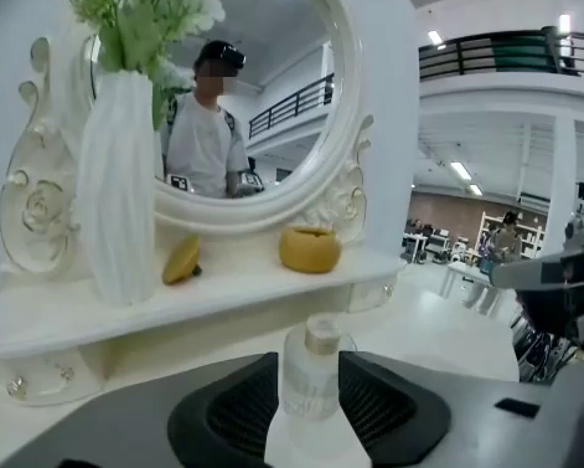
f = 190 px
Operator: Based on this photo, what's the distance between the spot at column 213, row 325 and the spot at column 327, row 416? Report lengths in meters. Tell me briefly.
Robot: roughly 0.203 m
Operator: How far does the spot at column 180, row 210 lie from the point of view of this shot? Report lengths in meters. Tell me briefly.
Robot: The camera is 0.229 m from the spot at column 180, row 210.
Operator: How far does the spot at column 180, row 210 sit from the spot at column 305, row 310? Report lengths in meters. Tell me briefly.
Robot: It's about 0.258 m.
Operator: please estimate depth for the spot at column 327, row 416
Report lengths in meters. Tell me briefly.
Robot: Looks like 0.131 m.
Operator: hey which is further back, the spot at column 298, row 430 or the spot at column 164, row 256
Tell me briefly.
Robot: It would be the spot at column 164, row 256.
Operator: Give me the range from the camera to the spot at column 213, row 325. Report lengths in meters. Tell me briefly.
Robot: Approximately 0.255 m.
Operator: Relative to the camera, is the spot at column 202, row 286 farther off than the spot at column 305, row 310?
Robot: no
